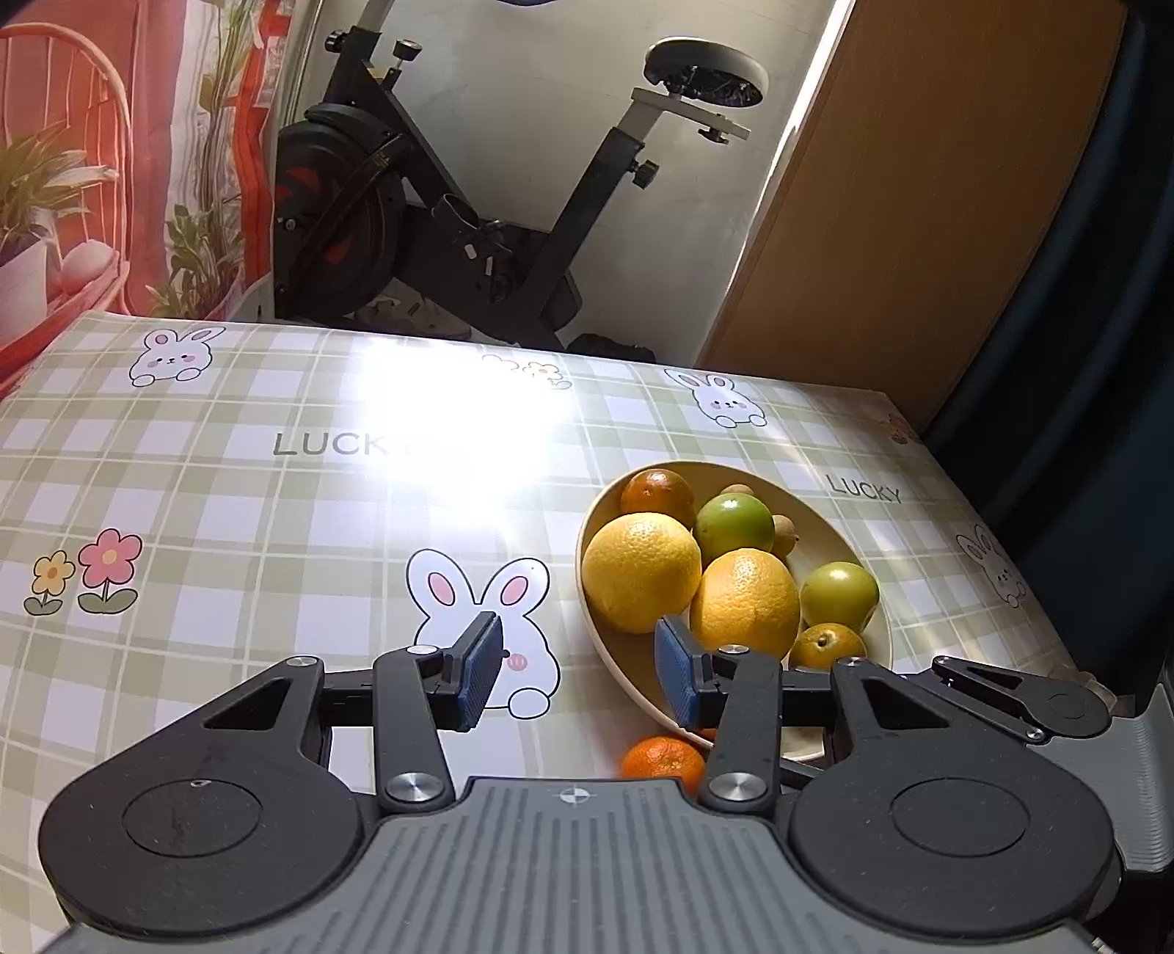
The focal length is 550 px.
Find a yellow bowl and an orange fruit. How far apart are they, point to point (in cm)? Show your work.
Yellow bowl: pixel (613, 647), depth: about 25.0 cm
Orange fruit: pixel (654, 492), depth: about 28.7 cm
Difference across the image: about 7.6 cm
Depth difference = 28.7 - 25.0 = 3.7 cm
Total distance = sqrt(difference across the image^2 + depth difference^2) = sqrt(7.6^2 + 3.7^2) = 8.5 cm
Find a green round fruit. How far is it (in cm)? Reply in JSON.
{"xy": [735, 521], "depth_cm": 28.4}
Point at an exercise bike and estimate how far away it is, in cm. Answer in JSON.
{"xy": [348, 233], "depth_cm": 97.6}
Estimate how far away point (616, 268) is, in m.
1.264
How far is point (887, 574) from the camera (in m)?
0.357
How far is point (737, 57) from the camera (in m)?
0.562
